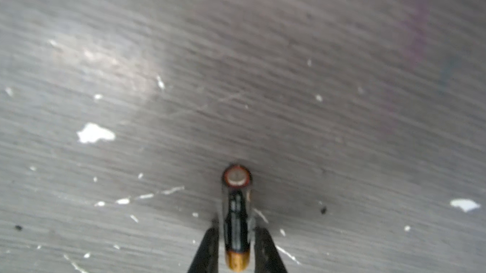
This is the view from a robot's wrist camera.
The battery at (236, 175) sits 3.1 cm from the gripper's fingertips.
